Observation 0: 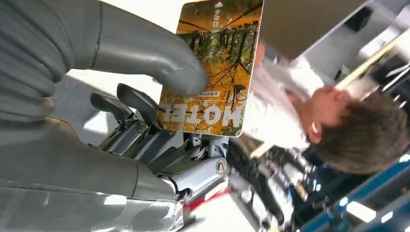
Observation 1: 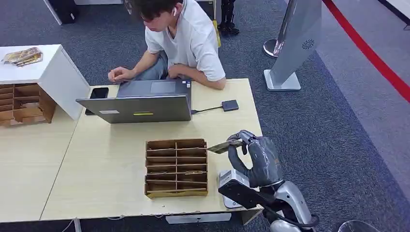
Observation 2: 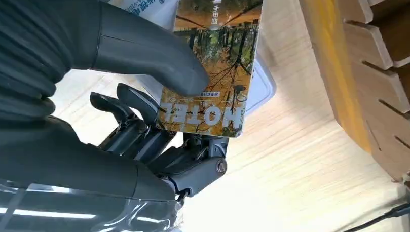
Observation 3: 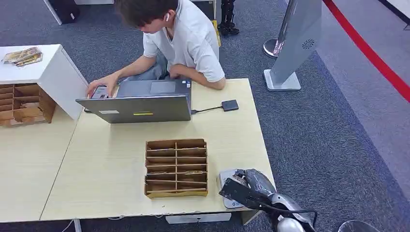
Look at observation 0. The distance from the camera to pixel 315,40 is 0.3 meters.
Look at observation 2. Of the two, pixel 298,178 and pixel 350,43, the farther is pixel 298,178.
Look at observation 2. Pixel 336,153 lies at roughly 0.3 meters from the camera.
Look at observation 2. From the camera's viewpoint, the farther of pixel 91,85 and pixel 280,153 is pixel 280,153.
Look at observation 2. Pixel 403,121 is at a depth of 0.1 meters.
